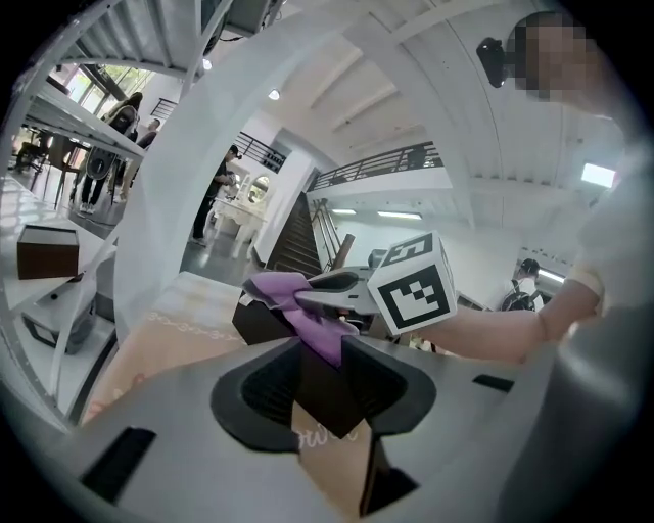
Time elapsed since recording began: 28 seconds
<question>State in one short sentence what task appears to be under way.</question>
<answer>Grippers are handling a piece of purple cloth over a table.</answer>
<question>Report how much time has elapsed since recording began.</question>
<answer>28 seconds</answer>
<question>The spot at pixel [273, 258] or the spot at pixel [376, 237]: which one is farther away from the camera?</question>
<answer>the spot at pixel [376, 237]</answer>
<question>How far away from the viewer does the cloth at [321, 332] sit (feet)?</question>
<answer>0.6 feet</answer>
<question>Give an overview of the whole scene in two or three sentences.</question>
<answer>A wide-angle camera looks past dark gripper jaws at a purple cloth, with another gripper carrying a white cube printed with black square markers close by. A person with a blurred face stands on the right with an arm reaching in. Behind them is a bright, white-walled room with stairs, railings, ceiling lights and several other people.</answer>
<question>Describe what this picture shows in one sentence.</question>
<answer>A fisheye view shows a gripper's dark jaws near a purple cloth, with a second gripper bearing a black-and-white marker cube and a person's arm beside it in a bright indoor space.</answer>
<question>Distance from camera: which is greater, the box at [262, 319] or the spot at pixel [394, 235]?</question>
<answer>the spot at pixel [394, 235]</answer>
